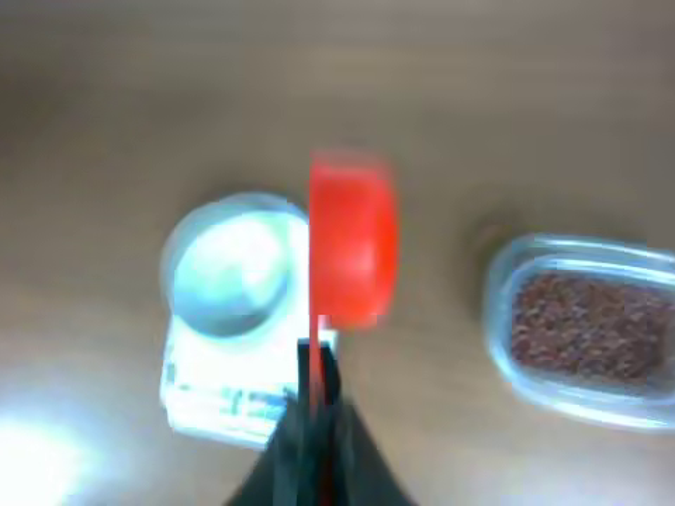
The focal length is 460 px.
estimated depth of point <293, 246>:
17 inches
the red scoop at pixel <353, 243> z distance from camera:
4 inches
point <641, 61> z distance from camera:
17 inches
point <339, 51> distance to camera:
20 inches
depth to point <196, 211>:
19 inches
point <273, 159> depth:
19 inches
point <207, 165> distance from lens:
20 inches
